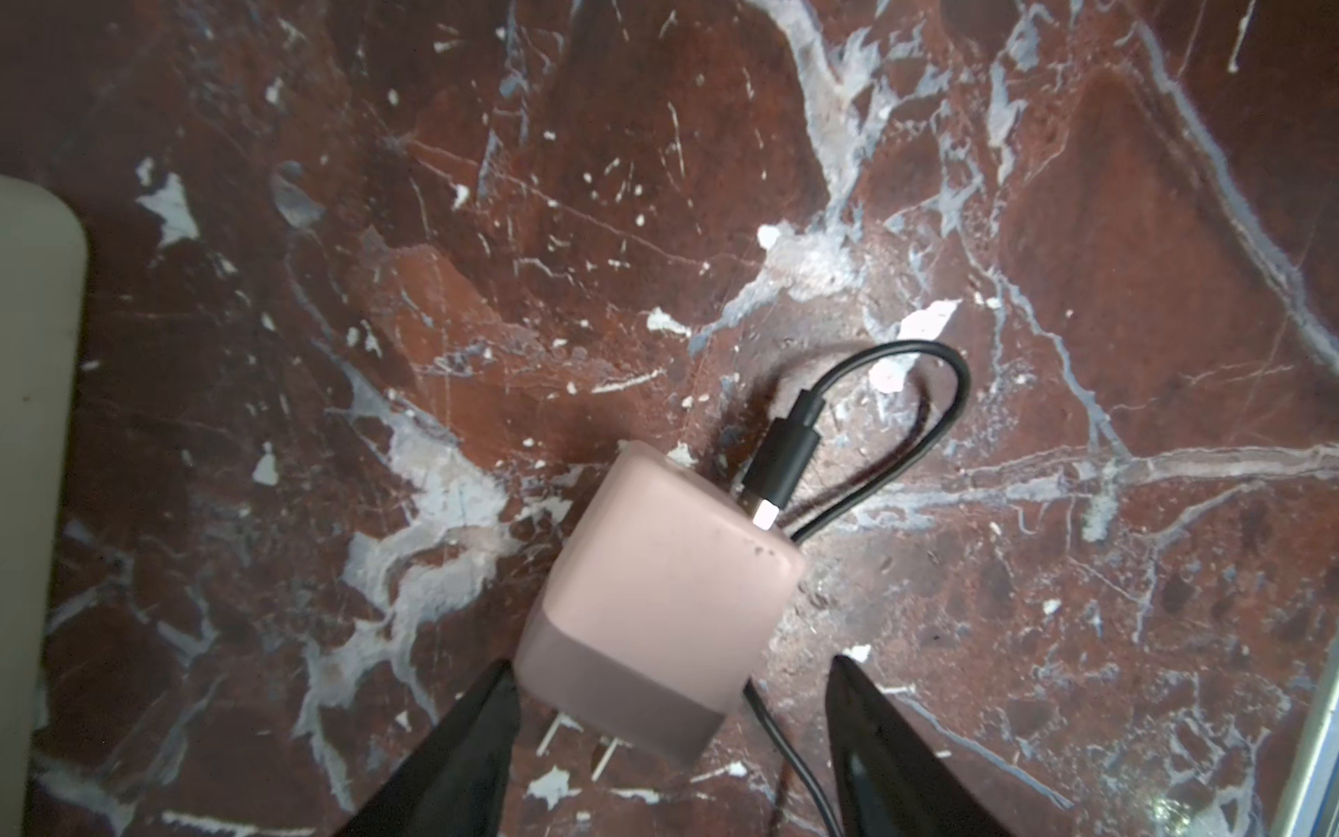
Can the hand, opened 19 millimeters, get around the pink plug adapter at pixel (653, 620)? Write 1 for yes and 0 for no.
0
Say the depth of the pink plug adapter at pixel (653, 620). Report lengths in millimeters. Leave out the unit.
87
